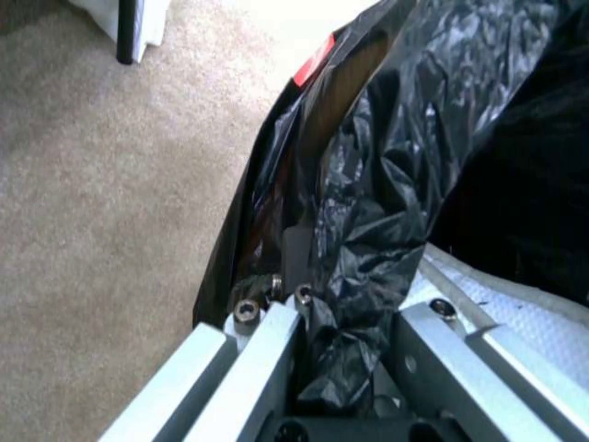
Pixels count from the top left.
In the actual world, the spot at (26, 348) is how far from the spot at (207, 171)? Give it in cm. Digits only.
29.3
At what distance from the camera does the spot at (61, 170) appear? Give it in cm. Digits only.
39.9
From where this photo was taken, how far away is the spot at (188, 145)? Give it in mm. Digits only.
519
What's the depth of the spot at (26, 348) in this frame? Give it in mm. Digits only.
311
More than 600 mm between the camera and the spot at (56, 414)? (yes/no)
No
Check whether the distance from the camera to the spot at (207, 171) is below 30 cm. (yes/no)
No
